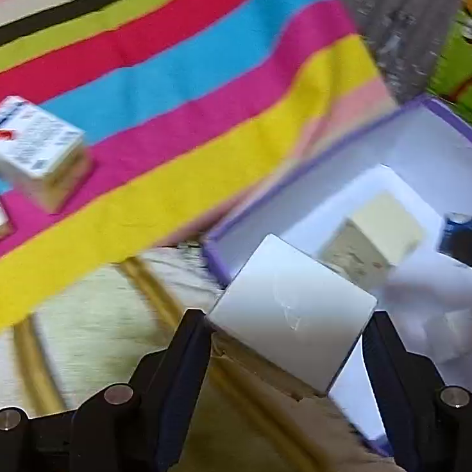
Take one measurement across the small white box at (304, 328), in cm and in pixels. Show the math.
Physical size ≈ 3.9 cm
Opposite edges: (231, 283), (348, 356)
Size in the image = √((348 − 231)² + (356 − 283)²) = 138 px
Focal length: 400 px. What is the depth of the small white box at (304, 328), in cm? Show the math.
Distance from the camera = focal length × physical size / size in the image = 400 × 3.9 / 138 = 11.3 cm
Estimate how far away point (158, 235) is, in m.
0.23
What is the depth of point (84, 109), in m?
0.26
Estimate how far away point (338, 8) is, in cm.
33.8
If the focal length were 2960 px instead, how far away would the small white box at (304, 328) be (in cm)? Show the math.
Distance from the camera = focal length × physical size / size in the image = 2960 × 3.9 / 138 = 83.7 cm
